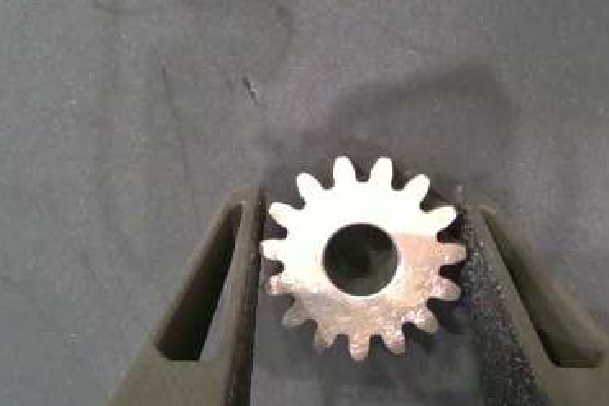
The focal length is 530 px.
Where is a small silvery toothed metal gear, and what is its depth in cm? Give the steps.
Pixel: (361, 253)
Edge pixels: (359, 359), (366, 178)
Size in pixels = sqrt((366 - 359)^2 + (359 - 178)^2) = 181 px
Real size: about 4.0 cm
Distance = focal length * real size / size in pixels = 530 * 4.0 / 181 = 11.7 cm
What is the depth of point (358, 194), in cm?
11.5
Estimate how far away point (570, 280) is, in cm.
12.8
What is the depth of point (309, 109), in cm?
12.6
